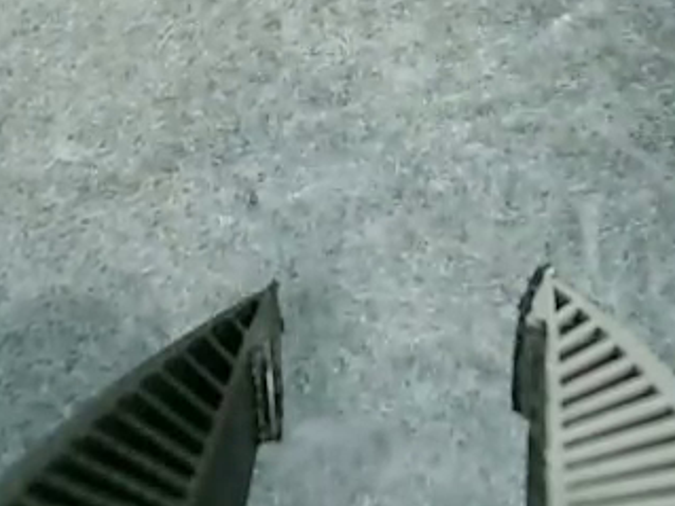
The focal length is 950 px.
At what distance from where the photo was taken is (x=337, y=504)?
167mm

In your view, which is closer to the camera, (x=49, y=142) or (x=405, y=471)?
(x=405, y=471)

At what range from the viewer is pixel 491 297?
179 millimetres

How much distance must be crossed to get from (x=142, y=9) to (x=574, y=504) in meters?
0.167

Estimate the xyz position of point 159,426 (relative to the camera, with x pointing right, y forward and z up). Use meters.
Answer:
(-0.020, 0.109, -0.019)

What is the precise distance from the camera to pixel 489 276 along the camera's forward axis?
181 mm

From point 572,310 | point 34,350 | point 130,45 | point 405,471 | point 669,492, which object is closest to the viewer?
point 669,492

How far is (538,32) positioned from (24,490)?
0.486 ft

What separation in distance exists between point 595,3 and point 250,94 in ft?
0.252

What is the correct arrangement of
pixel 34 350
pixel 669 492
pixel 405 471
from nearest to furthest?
pixel 669 492 < pixel 405 471 < pixel 34 350

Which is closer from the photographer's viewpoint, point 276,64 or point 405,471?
point 405,471

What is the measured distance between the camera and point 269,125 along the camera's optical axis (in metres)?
0.201

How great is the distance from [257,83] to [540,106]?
0.200 ft

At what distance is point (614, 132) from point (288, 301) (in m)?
0.073

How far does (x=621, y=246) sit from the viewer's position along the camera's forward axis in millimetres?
180

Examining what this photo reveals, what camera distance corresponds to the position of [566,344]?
111mm

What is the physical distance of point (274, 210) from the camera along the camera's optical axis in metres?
0.193

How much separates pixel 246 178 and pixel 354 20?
0.045 meters

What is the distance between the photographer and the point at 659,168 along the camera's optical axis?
0.608 ft

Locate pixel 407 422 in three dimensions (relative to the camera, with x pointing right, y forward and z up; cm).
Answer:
(1.2, 17.1, -3.0)

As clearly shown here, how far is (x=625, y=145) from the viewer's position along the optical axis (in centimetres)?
18.8

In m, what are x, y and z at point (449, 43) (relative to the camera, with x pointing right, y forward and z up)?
(0.024, 0.203, 0.045)

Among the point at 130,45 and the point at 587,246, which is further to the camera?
the point at 130,45
